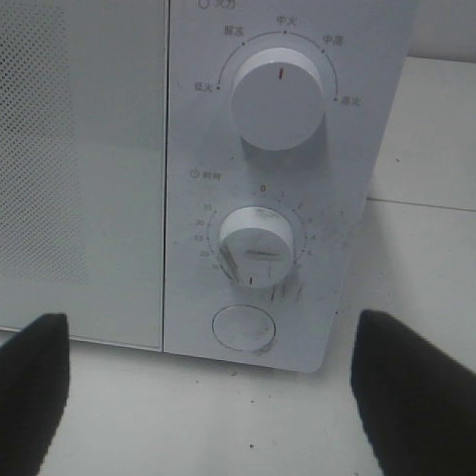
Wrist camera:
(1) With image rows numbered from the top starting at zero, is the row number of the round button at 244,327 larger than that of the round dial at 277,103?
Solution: yes
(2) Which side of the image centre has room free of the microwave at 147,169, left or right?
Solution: right
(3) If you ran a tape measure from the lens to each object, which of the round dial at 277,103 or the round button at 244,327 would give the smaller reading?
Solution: the round dial
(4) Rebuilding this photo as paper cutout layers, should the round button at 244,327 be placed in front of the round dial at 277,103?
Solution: no
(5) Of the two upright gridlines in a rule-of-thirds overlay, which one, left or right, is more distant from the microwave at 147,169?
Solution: right
